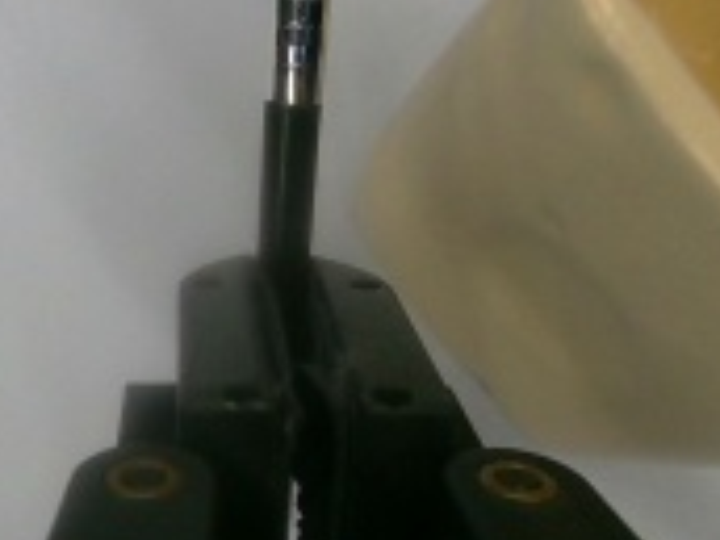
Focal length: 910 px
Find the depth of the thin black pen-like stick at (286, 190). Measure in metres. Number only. 0.11
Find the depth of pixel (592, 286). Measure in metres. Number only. 0.14
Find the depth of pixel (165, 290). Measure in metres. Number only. 0.20
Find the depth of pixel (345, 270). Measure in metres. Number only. 0.12
